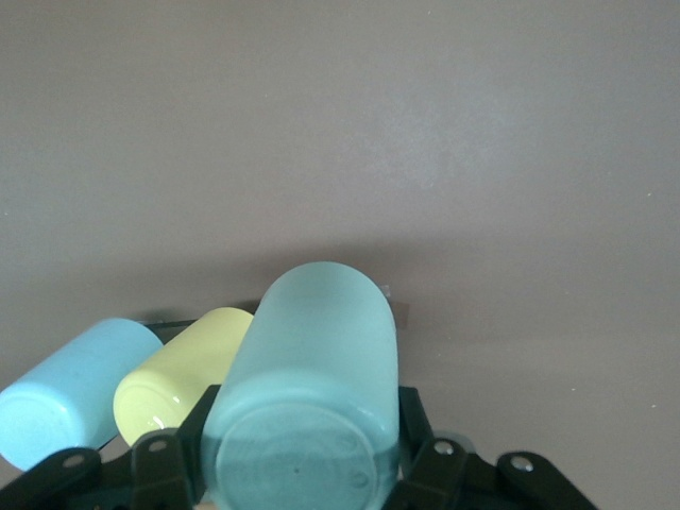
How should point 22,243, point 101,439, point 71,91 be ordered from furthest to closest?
point 22,243 > point 71,91 > point 101,439

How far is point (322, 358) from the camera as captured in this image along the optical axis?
11.7cm

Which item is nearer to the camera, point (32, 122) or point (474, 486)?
point (474, 486)

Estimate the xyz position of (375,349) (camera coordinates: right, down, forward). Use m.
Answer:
(0.011, 0.030, 0.134)

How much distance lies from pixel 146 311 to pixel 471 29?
373mm

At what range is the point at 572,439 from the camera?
365 mm

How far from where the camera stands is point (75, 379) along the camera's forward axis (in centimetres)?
24.0

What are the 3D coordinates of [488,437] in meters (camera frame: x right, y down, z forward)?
(0.132, 0.164, 0.371)

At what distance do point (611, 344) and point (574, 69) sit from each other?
230 millimetres

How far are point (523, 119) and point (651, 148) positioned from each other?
0.103m

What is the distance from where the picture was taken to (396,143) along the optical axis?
341mm

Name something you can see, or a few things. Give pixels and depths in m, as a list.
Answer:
- yellow cup [180,372]: 0.225 m
- green cup [313,351]: 0.120 m
- blue cup [65,389]: 0.231 m

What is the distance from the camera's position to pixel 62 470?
3.99 inches

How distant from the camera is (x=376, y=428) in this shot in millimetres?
106

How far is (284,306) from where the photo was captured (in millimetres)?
154

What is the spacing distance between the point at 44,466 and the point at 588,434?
407 mm

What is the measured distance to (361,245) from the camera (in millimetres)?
356

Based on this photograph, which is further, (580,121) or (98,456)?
(580,121)
